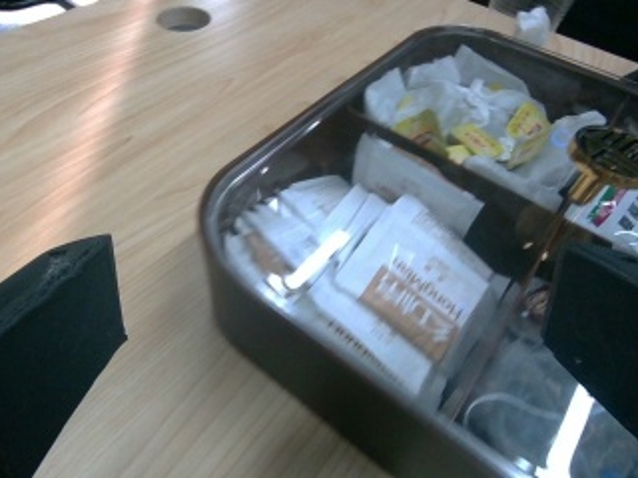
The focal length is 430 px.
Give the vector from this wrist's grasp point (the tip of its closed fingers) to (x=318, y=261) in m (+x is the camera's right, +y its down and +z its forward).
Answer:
(-0.003, 0.003, 0.083)

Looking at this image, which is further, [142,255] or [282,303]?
[142,255]

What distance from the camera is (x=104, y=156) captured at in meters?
0.272

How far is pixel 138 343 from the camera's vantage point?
197 millimetres

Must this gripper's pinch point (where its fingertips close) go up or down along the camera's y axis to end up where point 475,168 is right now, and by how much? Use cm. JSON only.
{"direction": "up", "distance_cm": 4.3}

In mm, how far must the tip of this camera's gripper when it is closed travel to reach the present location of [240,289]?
50

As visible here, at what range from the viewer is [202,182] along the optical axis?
266 millimetres

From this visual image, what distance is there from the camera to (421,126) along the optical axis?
23.2 centimetres

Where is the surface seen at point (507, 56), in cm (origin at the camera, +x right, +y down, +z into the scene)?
(12.3, -12.0, 29.1)

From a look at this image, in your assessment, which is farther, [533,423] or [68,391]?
[533,423]

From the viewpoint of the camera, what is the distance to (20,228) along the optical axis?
0.230 metres

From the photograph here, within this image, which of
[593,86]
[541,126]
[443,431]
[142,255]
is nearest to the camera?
[443,431]

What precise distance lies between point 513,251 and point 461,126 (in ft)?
0.309

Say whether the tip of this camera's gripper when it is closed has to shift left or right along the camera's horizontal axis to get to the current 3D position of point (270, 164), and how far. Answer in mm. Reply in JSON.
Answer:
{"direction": "left", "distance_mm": 26}

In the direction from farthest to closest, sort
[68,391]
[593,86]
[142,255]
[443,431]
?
[593,86] > [142,255] > [443,431] > [68,391]

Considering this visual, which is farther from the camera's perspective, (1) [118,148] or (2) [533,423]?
(1) [118,148]

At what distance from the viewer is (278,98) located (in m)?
0.329

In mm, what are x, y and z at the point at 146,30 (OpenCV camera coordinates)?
(-154, -186, 374)

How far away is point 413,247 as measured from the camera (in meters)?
0.201

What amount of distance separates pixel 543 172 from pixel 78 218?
256 millimetres

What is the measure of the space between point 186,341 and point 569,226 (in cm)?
18.4

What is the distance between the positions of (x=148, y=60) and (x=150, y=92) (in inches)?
1.80

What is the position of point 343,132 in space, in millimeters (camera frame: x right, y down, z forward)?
(13, -59, 242)

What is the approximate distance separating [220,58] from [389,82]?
170 mm

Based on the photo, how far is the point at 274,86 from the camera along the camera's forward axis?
33.8 cm

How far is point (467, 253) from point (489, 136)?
0.326 feet

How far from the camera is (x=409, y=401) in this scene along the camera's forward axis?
0.434 feet
